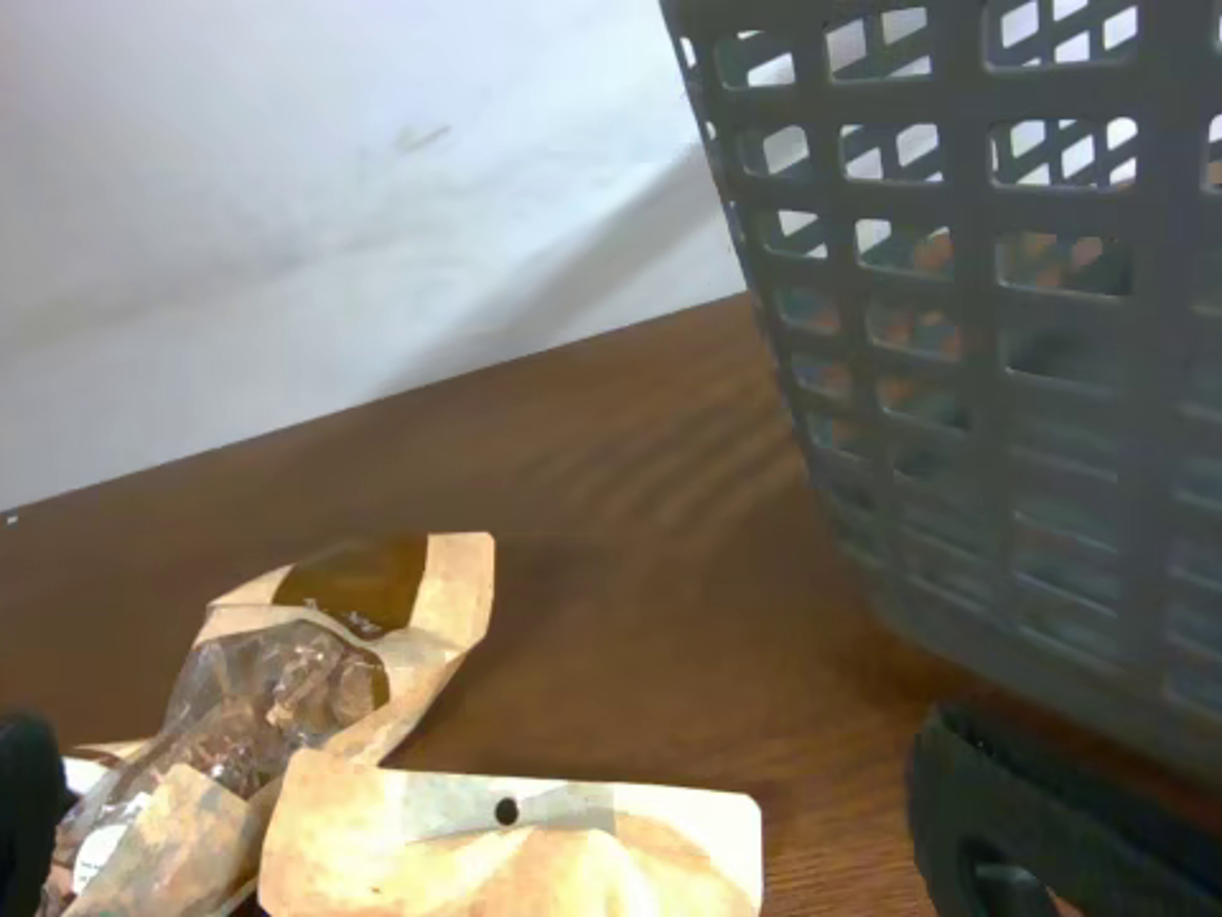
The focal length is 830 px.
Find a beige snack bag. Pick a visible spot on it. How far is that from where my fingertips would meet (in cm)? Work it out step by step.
Where the fingertips would meet: at (499, 753), depth ≈ 9.5 cm
Beige snack bag: at (395, 841), depth ≈ 25.5 cm
Forward = object depth - fingertip depth = 25.5 - 9.5 = 16.0 cm
Right of the fingertips ≈ -3.4 cm
Down from the fingertips ≈ 8.4 cm
Total distance = √(forward² + right² + down²) = √(16.0² + (-3.4)² + 8.4²) = 18.4 cm
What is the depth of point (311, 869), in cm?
24.2
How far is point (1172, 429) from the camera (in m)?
0.158
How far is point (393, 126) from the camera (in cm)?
54.7
